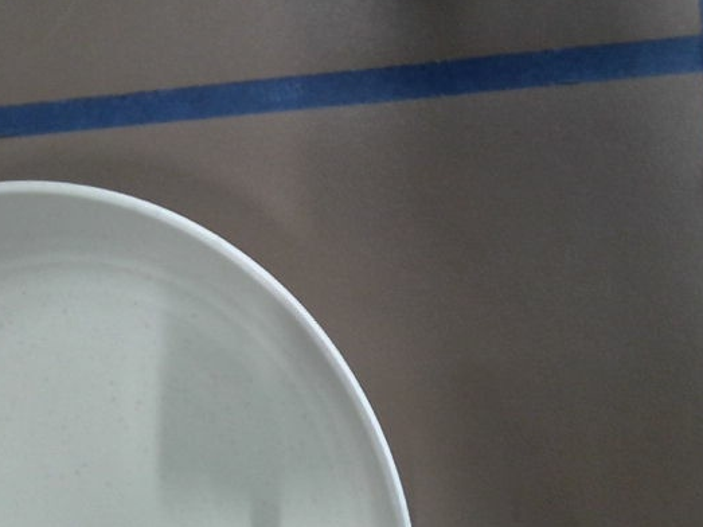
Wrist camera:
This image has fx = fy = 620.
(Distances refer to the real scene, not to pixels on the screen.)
The distance from point column 417, row 480 to point column 383, row 370 is 0.032m.
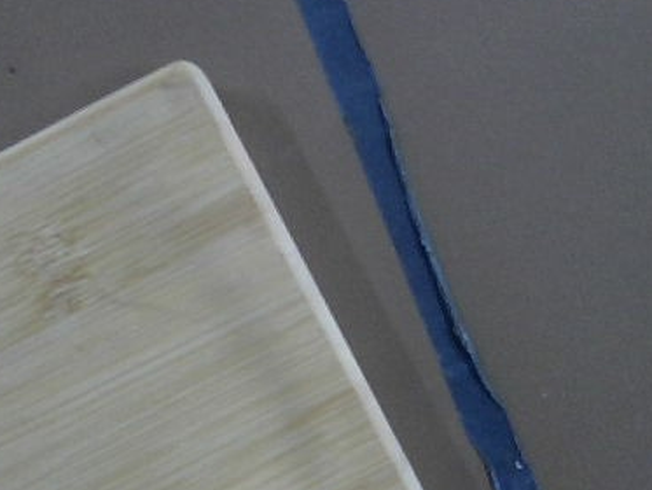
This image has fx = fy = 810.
The distance from point column 593, row 291 to point column 97, row 352 is 0.102m.
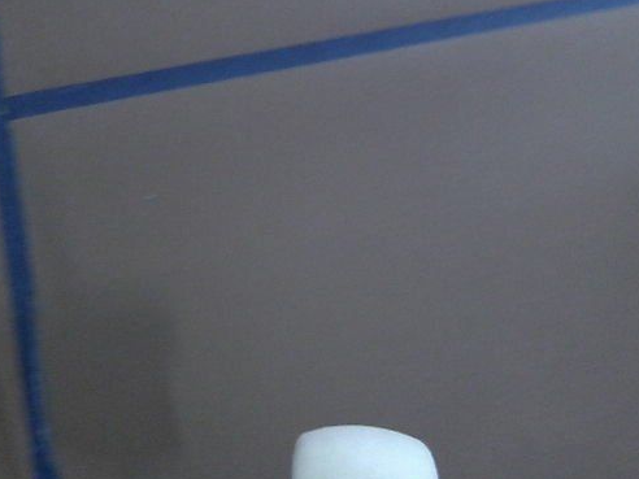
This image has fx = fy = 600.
The distance from point column 377, row 196 to point column 275, row 217 is 0.046m.
